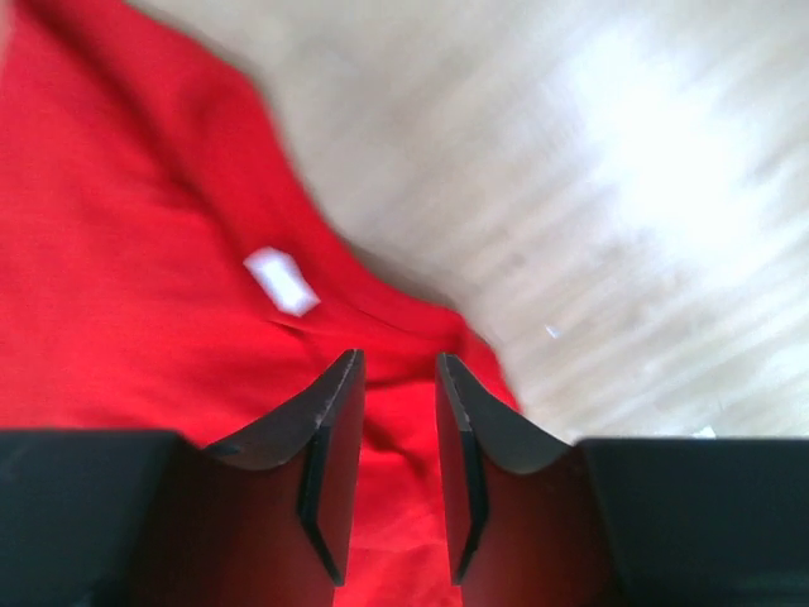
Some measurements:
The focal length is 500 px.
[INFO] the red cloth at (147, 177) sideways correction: left by 10.9 centimeters
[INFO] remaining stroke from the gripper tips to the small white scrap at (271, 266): 7.1 centimeters
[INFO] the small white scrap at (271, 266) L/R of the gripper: left
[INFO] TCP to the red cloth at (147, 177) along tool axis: 9.5 centimeters
